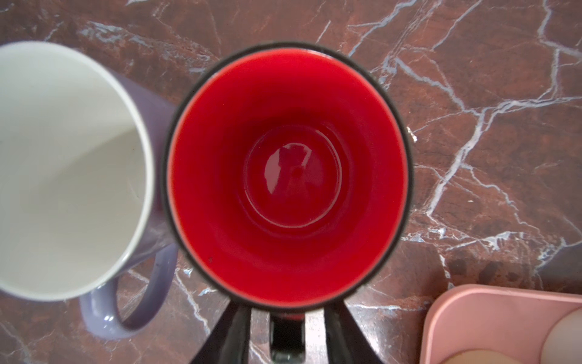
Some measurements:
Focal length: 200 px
**Taking leftward in the camera view as positive, is the sideways position of the mug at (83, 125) minus that of the gripper negative or positive?**
positive

**Gust hitting the handle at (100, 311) on its centre-facing side: would it move right or left in the photo?**
left

